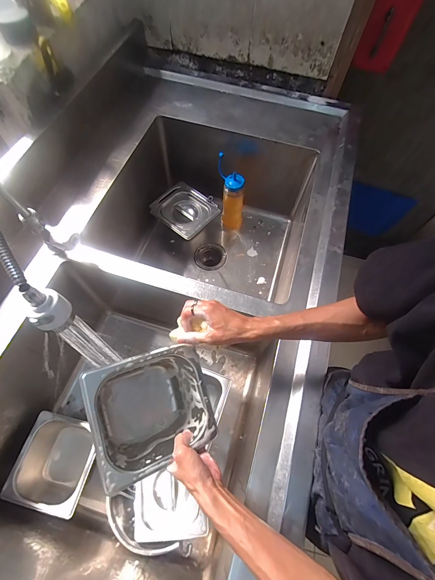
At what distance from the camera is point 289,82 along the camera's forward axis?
2.772 feet

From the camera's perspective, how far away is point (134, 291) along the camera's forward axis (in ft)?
2.678

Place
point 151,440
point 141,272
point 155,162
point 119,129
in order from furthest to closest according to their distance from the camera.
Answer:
1. point 155,162
2. point 119,129
3. point 141,272
4. point 151,440

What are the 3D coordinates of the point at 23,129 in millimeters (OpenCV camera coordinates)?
(-437, -364, 623)

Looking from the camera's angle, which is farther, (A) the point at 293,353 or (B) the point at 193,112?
(B) the point at 193,112

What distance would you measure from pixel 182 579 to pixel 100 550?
0.172 m

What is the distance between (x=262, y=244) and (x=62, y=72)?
0.728 m

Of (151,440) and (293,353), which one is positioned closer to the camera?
(151,440)

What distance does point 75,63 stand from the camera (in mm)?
684

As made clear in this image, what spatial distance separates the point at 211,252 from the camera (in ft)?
3.438

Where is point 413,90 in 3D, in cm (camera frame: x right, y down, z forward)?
(61.5, -62.6, 86.4)

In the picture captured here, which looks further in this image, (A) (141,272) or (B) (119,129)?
(B) (119,129)

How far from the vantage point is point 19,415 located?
24.30 inches

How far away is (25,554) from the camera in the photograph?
0.467m

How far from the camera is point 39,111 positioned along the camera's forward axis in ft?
2.019

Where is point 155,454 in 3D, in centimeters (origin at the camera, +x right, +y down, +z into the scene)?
(-9.2, 24.4, 40.8)

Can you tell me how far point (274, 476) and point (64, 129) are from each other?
0.875 metres

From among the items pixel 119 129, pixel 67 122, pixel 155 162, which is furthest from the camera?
pixel 155 162

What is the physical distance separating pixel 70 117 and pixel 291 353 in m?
0.762

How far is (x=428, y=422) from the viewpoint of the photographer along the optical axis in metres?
0.218

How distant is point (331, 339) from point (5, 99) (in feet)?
2.557

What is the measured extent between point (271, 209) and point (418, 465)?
92.8cm

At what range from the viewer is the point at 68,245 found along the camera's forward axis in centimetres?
55.3
